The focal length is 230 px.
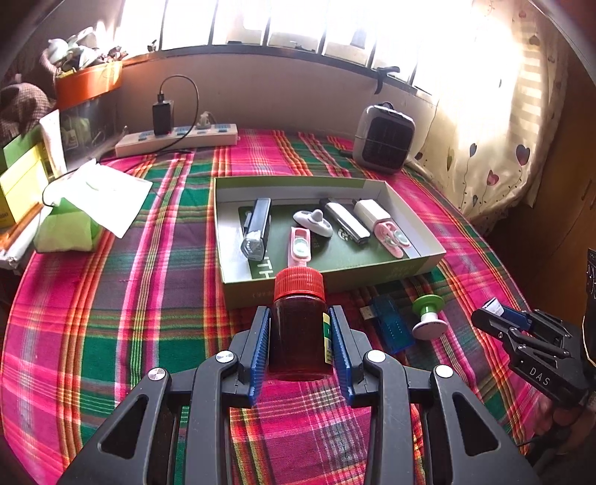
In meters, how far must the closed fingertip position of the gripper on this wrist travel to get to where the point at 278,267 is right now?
0.084

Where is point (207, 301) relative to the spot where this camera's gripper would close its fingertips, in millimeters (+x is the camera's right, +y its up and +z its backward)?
(-73, -4, -44)

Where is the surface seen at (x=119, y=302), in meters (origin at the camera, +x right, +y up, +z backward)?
(-0.154, -0.042, -0.151)

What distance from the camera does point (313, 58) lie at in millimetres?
417

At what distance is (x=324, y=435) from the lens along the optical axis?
0.118 metres

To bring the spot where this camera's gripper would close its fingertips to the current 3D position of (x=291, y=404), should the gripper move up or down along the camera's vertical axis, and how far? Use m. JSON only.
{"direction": "down", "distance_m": 0.067}

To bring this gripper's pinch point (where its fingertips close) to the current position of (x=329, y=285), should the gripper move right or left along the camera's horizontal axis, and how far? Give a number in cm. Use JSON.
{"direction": "right", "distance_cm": 2.7}

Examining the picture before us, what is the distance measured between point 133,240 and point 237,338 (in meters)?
0.191

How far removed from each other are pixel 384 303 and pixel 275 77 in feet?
1.829

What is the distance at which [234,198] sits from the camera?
262 millimetres

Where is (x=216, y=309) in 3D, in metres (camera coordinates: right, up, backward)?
(-0.064, -0.045, -0.171)

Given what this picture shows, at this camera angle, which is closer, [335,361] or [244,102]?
[335,361]

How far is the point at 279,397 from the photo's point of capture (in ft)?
0.438

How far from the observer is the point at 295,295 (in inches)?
4.35

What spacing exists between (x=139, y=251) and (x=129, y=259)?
0.013m

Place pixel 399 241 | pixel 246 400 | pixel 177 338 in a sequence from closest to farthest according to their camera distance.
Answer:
pixel 246 400, pixel 177 338, pixel 399 241

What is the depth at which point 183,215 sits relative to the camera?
23.6cm

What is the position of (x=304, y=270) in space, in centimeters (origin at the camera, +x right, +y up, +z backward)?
(0.4, -0.9, -12.1)

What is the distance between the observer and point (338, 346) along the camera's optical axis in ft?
0.297

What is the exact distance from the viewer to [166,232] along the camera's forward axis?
215 mm

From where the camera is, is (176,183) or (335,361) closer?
(335,361)

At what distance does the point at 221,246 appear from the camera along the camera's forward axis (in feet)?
0.703

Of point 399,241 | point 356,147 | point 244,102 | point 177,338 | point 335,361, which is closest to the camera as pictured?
point 335,361

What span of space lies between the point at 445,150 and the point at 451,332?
1.971 feet

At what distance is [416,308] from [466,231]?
11.24 inches

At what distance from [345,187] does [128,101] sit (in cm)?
61.1

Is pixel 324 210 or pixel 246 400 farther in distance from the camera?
pixel 324 210
